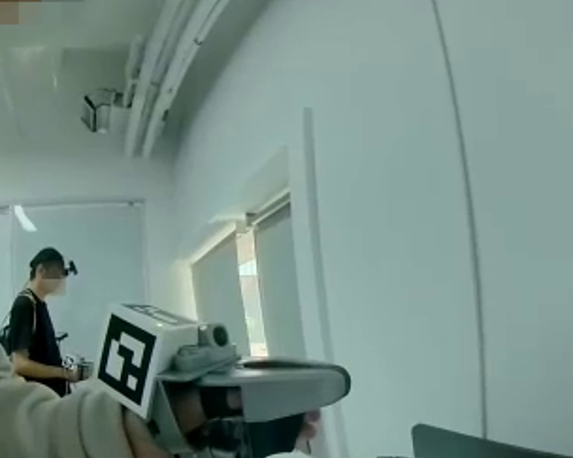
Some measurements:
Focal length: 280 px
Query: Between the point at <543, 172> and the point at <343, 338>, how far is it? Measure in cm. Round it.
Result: 61
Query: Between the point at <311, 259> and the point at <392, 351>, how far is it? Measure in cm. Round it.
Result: 36
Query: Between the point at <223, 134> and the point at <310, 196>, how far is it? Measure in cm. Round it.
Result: 99
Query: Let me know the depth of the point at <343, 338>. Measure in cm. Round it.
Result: 72
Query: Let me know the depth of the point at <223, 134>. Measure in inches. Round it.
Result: 66
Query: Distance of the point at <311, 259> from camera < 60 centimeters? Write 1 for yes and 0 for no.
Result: 0
